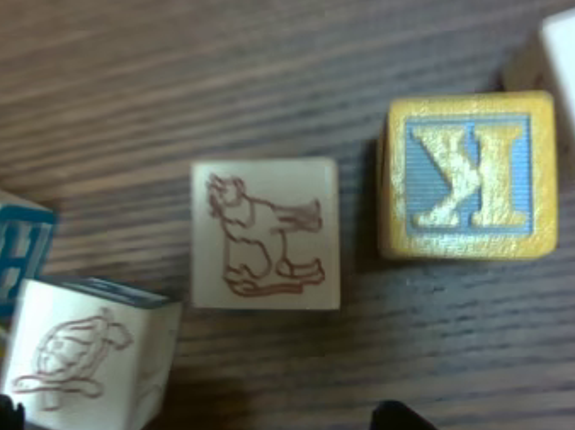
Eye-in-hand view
- Which would be the incorrect pick if the instruction was 'take the one on the left in this view', the yellow cube at 466,145 or the pale printed cube at 267,209?
- The yellow cube
- A person stands opposite the camera, facing it. Is 'reach right from the pale printed cube at 267,209' the right advice for getting the yellow cube at 466,145?
- No
